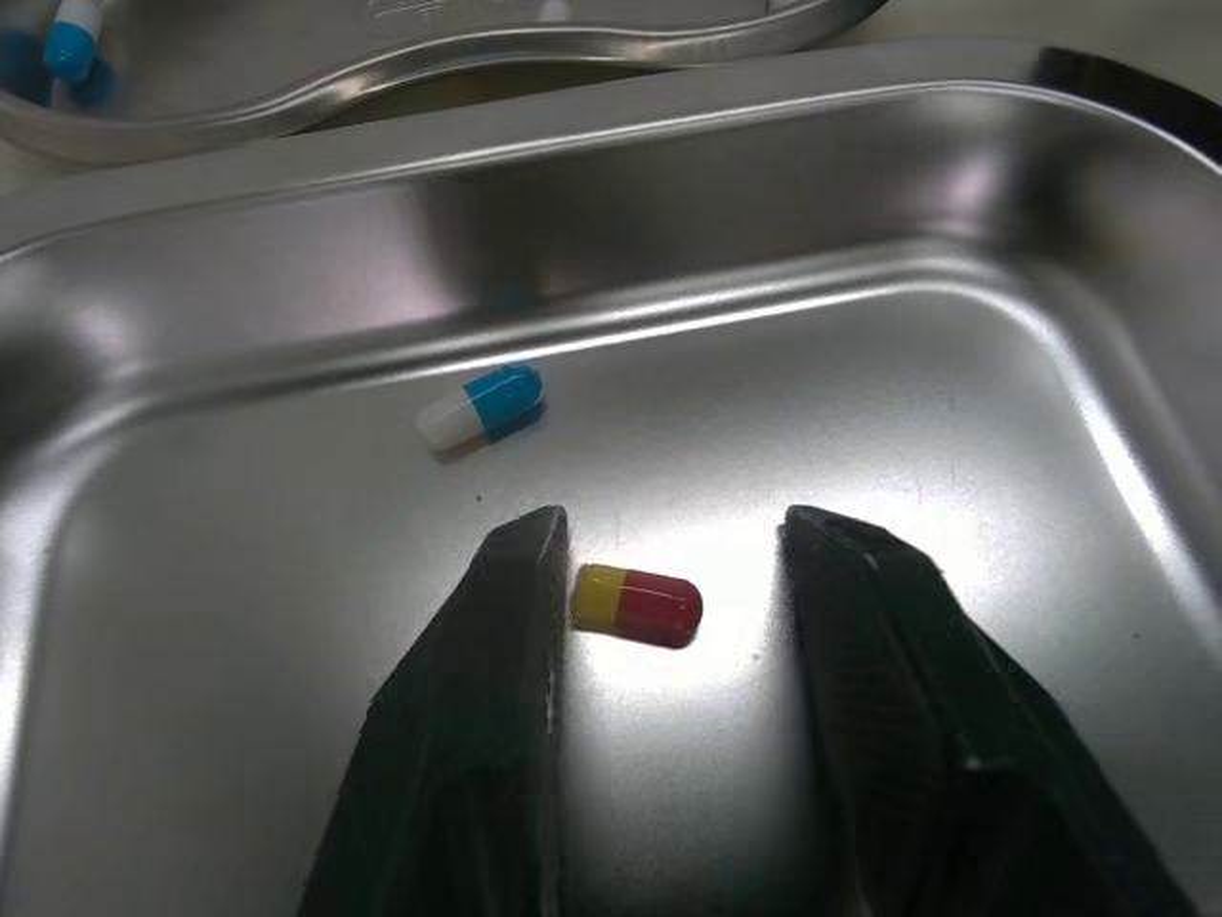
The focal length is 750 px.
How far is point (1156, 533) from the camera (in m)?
0.102
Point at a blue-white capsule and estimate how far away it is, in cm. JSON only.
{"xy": [480, 404], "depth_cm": 10.8}
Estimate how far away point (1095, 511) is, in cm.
10.4
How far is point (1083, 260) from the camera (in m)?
0.113
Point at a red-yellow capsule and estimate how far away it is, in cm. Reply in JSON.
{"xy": [638, 604], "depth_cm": 9.8}
